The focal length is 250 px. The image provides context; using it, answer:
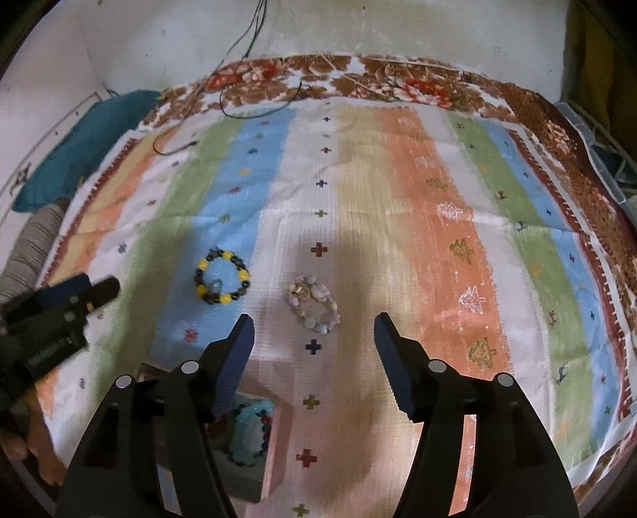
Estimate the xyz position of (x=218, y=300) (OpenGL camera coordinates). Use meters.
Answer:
(-0.117, -0.047, -0.268)

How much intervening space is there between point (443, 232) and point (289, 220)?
208mm

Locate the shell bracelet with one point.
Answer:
(315, 305)

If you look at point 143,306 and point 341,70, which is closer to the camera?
point 143,306

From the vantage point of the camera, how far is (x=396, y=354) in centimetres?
9.0

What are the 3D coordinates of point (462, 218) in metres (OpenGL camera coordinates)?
(0.208, 0.060, -0.307)

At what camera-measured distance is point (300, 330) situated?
243 millimetres

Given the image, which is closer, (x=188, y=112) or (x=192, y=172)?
(x=192, y=172)

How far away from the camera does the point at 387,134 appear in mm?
434

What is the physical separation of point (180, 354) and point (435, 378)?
0.264 metres

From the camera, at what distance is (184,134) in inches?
20.20

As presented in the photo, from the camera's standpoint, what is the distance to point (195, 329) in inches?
9.80

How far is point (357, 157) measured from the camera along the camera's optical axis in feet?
1.257

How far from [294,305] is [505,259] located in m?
0.292

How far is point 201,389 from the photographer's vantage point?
0.068 metres

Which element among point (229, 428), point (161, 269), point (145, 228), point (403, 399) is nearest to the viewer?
point (403, 399)

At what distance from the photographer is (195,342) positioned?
0.241 m

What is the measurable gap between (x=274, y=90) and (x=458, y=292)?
0.712 meters
